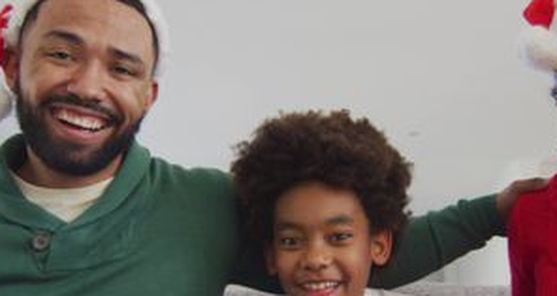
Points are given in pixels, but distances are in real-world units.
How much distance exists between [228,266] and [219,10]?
133 inches

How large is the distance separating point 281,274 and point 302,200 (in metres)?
0.11

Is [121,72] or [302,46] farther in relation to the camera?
[302,46]

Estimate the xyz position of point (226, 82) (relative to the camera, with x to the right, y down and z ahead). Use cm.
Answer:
(-33, -42, 538)

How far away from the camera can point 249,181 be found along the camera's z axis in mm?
1227

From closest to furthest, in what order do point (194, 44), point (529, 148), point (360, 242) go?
point (360, 242) → point (194, 44) → point (529, 148)

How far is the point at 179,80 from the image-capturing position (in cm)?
534

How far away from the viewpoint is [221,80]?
5351 mm

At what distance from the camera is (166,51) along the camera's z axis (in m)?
1.38

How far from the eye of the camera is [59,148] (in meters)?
1.19

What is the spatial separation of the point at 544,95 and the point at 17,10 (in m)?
4.75

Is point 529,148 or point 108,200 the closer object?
point 108,200

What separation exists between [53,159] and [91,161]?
5 cm

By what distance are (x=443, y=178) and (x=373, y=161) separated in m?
6.38

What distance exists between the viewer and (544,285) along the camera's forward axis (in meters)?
1.09

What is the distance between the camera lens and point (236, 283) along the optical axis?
129cm

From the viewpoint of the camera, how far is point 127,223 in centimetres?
117

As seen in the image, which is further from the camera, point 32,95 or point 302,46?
point 302,46

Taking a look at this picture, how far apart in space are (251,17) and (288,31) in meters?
0.26

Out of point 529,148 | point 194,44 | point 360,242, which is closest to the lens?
point 360,242

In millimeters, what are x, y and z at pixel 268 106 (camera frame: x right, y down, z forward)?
(-67, -282, 5757)

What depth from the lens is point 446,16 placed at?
4.50m

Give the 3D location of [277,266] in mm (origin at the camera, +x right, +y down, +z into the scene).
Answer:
(-1, 169, 1184)
